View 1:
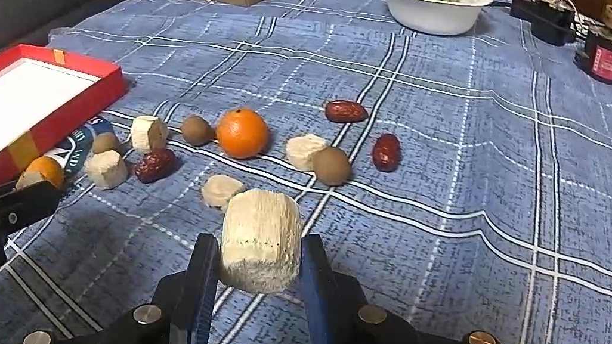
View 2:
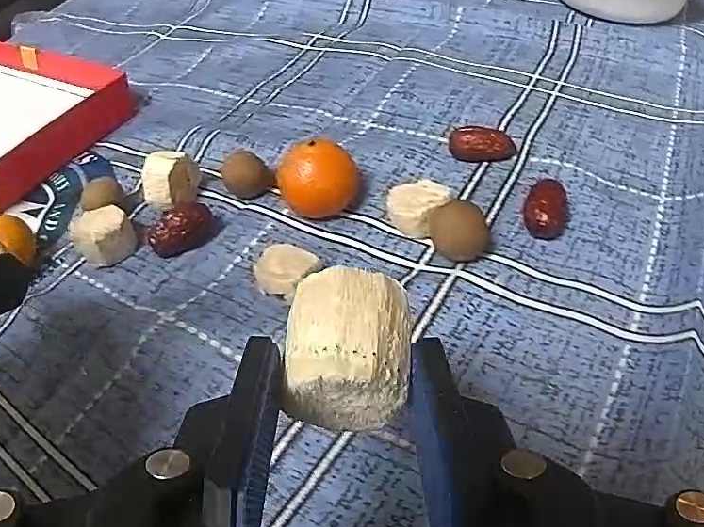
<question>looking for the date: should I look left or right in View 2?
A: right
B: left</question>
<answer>B</answer>
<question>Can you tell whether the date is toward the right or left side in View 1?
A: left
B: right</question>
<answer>A</answer>
